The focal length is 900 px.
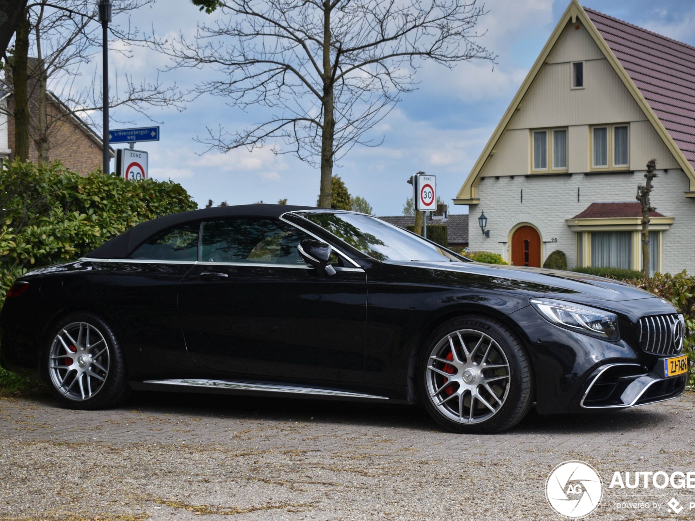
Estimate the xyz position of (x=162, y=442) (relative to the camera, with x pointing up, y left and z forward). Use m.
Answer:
(-1.18, 1.19, 5.82)

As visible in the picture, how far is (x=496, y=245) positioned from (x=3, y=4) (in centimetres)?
2504

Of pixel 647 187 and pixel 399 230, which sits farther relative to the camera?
pixel 647 187

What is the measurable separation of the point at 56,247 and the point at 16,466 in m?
4.96

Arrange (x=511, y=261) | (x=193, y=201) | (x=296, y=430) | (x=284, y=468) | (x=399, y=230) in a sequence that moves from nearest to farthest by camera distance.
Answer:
(x=284, y=468), (x=296, y=430), (x=399, y=230), (x=193, y=201), (x=511, y=261)

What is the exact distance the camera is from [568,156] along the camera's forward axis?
32.2 m

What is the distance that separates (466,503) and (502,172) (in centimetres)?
3012

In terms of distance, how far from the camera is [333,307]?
21.0 ft

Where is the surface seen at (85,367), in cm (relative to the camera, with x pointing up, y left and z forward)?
(-86, 212, 726)

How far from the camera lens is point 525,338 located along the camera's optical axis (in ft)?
19.3

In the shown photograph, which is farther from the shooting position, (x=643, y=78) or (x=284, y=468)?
(x=643, y=78)

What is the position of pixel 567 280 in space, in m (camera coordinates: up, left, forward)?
(-0.14, -1.54, 6.35)

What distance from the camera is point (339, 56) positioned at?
67.1ft

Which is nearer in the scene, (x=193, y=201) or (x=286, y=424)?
(x=286, y=424)

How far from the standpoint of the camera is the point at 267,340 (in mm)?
6582

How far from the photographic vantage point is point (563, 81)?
32100 mm

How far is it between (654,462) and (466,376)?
1.37 metres

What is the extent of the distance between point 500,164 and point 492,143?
33.1 inches

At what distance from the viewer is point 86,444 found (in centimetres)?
578

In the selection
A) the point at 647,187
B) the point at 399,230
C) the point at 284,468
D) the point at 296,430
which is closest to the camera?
the point at 284,468

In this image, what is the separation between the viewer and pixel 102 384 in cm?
716

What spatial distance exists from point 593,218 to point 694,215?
3.29 m

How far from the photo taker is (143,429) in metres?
6.35
